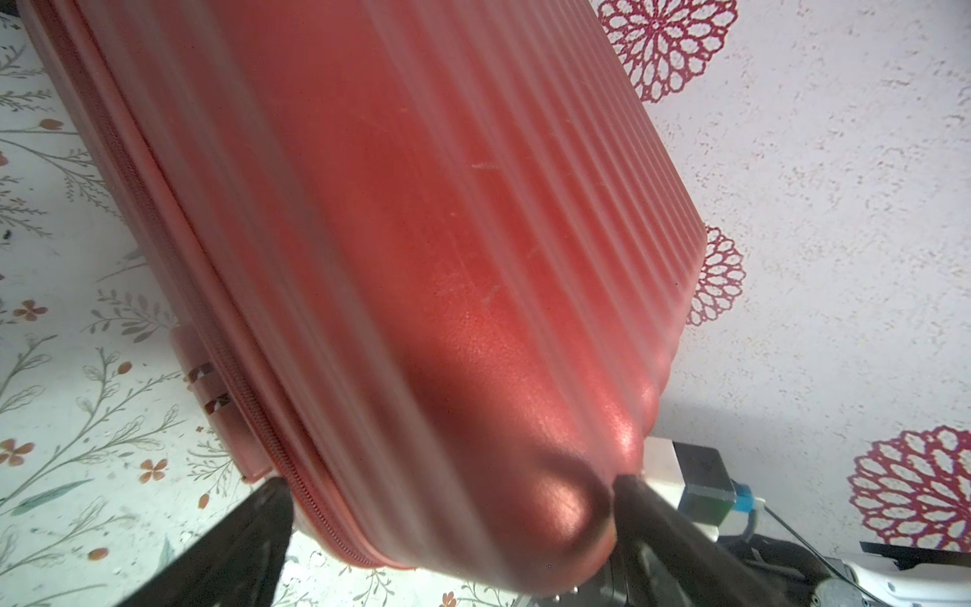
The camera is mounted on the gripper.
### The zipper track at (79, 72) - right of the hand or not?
No

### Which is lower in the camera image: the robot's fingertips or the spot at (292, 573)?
The spot at (292, 573)

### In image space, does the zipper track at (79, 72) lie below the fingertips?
No

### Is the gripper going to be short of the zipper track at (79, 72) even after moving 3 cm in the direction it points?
Yes

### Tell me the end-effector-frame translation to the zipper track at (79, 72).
Left by 11.2 cm; up by 10.0 cm; forward by 5.4 cm

